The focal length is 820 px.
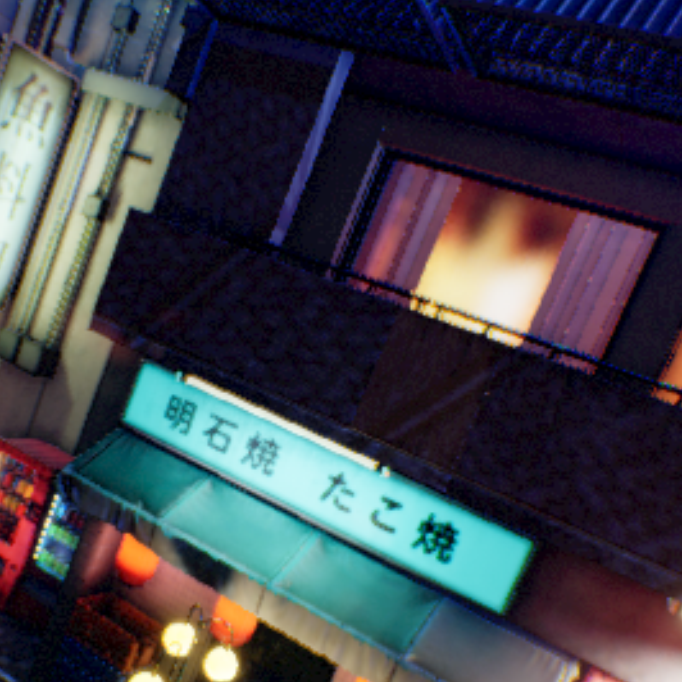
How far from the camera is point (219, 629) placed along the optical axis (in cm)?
803

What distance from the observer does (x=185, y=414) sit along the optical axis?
8426mm

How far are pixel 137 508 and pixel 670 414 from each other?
472 cm

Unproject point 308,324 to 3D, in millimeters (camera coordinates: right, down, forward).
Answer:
(-306, -103, 6971)

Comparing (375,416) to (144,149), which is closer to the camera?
(375,416)

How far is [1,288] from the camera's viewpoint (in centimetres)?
1139

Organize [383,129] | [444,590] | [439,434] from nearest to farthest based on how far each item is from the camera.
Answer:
1. [439,434]
2. [444,590]
3. [383,129]

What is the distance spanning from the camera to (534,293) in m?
8.17

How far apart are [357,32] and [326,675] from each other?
28.1 feet

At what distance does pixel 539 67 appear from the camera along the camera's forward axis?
6747mm

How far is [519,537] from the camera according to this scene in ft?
23.4

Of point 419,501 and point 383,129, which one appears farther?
point 383,129

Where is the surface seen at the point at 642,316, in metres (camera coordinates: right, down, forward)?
(2.50, -0.15, 7.38)

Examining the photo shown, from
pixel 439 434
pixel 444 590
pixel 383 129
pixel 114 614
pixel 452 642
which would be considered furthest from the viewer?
pixel 114 614

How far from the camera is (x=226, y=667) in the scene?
6654 millimetres

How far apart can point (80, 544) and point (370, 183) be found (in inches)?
198

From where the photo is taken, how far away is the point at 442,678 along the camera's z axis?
657 centimetres

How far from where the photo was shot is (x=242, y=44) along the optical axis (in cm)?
771

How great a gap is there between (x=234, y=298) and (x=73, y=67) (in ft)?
20.7

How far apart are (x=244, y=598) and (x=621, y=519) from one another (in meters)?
3.28

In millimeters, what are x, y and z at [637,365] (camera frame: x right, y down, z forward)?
(2463, 262, 7334)

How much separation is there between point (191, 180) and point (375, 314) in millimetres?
2292
